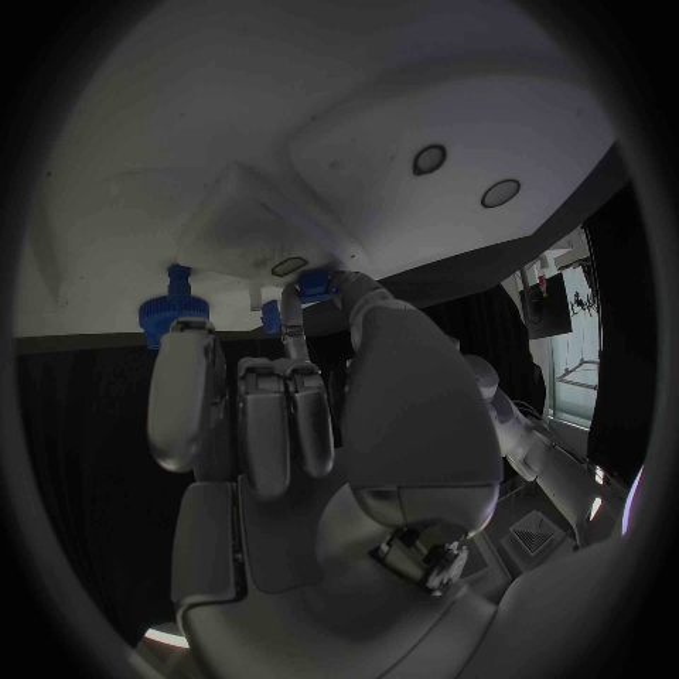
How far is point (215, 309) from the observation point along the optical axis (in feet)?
0.539

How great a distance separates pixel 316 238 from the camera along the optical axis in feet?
0.311

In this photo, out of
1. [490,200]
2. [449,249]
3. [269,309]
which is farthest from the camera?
[269,309]

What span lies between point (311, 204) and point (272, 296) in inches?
4.50

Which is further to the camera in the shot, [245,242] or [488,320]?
[488,320]

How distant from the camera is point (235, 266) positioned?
9.3 centimetres

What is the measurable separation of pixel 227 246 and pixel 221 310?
11.6 cm

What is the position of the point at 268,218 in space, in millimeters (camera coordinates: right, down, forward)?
(-27, -40, 71)

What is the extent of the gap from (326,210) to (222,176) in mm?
46

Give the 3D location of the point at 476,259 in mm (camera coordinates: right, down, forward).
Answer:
(180, -80, 194)

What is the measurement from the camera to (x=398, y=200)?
0.073m

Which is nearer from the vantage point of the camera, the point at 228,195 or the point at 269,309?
the point at 228,195

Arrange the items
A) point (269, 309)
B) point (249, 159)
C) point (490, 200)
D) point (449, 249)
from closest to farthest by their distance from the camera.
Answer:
point (249, 159) < point (490, 200) < point (449, 249) < point (269, 309)

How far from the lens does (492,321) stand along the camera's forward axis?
3.575ft

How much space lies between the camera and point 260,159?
4.7 centimetres

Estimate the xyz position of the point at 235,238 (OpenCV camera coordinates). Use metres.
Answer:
(-0.044, -0.036, 0.074)

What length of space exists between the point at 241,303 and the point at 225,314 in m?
0.038

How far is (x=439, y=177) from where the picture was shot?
59mm

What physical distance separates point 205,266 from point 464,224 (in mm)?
153

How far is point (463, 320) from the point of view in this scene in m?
1.186

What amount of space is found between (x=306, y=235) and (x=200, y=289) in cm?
8.8

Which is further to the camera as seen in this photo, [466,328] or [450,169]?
[466,328]

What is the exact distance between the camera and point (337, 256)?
0.121 metres
